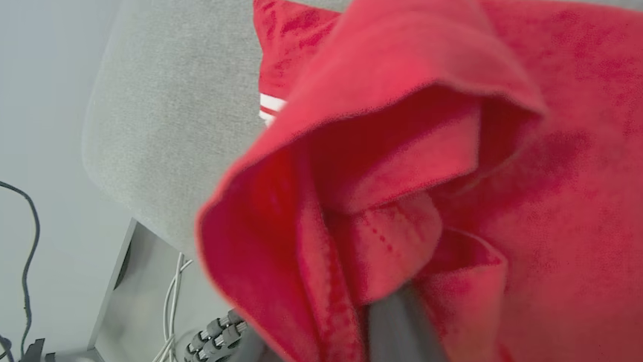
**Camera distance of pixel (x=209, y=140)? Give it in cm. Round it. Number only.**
30

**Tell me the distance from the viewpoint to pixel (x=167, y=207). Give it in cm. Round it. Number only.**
34

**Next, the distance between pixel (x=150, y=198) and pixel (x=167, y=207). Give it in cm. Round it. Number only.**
3

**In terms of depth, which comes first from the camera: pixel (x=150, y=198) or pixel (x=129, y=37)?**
pixel (x=150, y=198)

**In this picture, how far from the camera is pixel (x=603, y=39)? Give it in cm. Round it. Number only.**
12

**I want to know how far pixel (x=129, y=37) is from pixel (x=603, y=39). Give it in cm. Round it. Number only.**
50

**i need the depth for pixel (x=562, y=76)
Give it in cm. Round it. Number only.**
12

